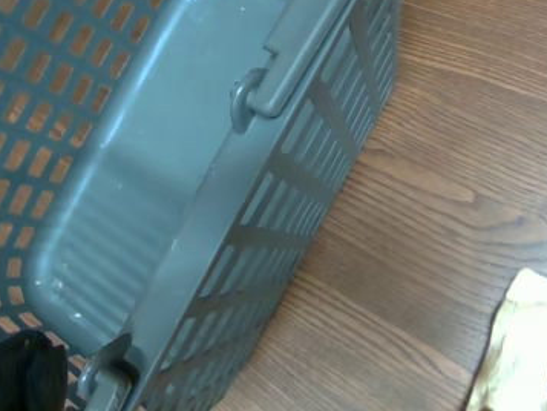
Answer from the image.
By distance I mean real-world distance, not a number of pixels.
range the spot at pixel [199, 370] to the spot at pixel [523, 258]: 0.250 metres.
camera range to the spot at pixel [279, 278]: 0.357 metres.
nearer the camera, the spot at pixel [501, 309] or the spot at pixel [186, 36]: The spot at pixel [501, 309].
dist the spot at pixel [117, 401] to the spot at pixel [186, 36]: 0.385 metres.
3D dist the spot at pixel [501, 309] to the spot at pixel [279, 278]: 0.163 metres.
